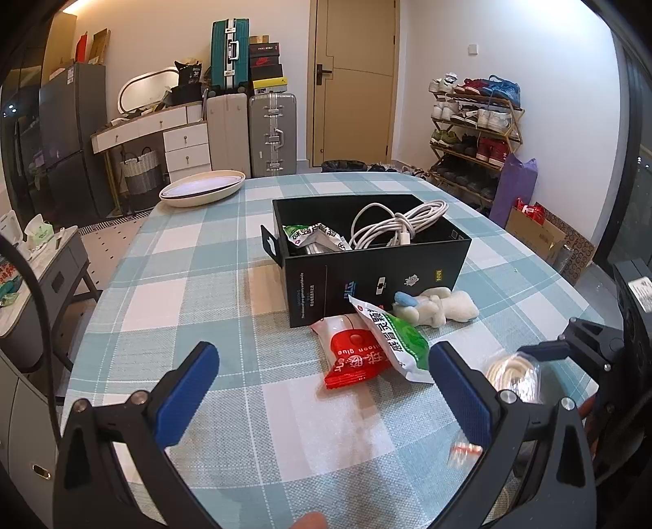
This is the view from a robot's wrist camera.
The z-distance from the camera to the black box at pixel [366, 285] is 21 centimetres.
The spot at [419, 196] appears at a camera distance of 52 centimetres.
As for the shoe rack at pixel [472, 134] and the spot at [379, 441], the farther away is the shoe rack at pixel [472, 134].
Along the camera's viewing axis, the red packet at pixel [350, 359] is 16 centimetres out.
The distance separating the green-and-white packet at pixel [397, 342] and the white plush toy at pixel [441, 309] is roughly 7 centimetres.
